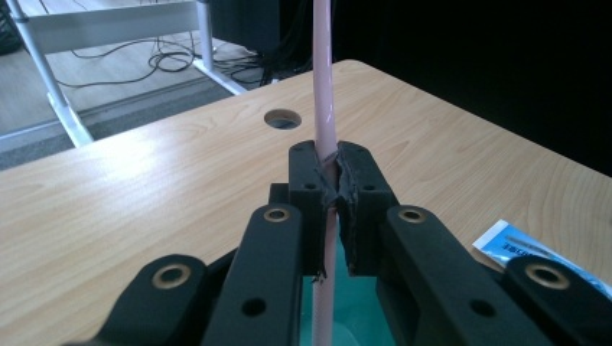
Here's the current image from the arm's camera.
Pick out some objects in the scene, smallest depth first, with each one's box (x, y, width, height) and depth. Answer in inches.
- blue white packet: [472, 219, 140, 81]; 10.9 in
- white metal table frame: [7, 0, 238, 147]; 45.7 in
- black cable: [39, 0, 157, 88]; 70.4 in

